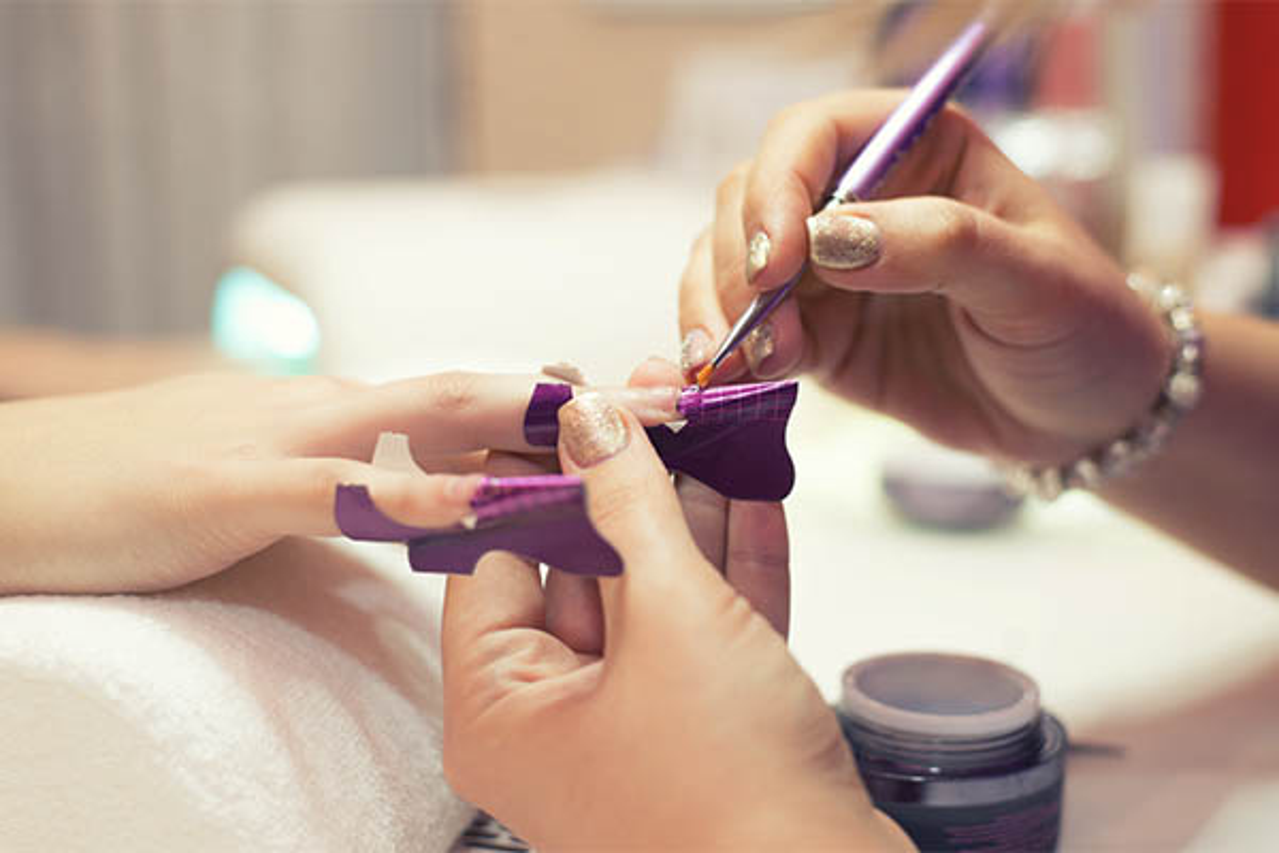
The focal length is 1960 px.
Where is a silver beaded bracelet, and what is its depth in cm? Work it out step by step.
Pixel: (1150, 425)
Opposite edges: (1051, 500), (1196, 323)
Span in the image = √((1196 − 1051)² + (500 − 323)²) = 229 px
Real span ≈ 6.4 cm
Distance from the camera = focal length × real span / span in the image = 1960 × 6.4 / 229 = 54.8 cm
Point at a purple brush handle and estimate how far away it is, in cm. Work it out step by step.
Pixel: (881, 154)
Opposite edges: (715, 363), (983, 26)
Span in the image = √((983 − 715)² + (363 − 26)²) = 431 px
Real span ≈ 10.6 cm
Distance from the camera = focal length × real span / span in the image = 1960 × 10.6 / 431 = 48.2 cm
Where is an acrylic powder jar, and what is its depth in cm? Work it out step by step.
Pixel: (956, 751)
Opposite edges: (845, 670), (1060, 826)
Span in the image = √((1060 − 845)² + (826 − 670)²) = 266 px
Real span ≈ 5.5 cm
Distance from the camera = focal length × real span / span in the image = 1960 × 5.5 / 266 = 40.5 cm
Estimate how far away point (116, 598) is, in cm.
39.4
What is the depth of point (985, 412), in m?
0.558
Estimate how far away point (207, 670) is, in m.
0.379
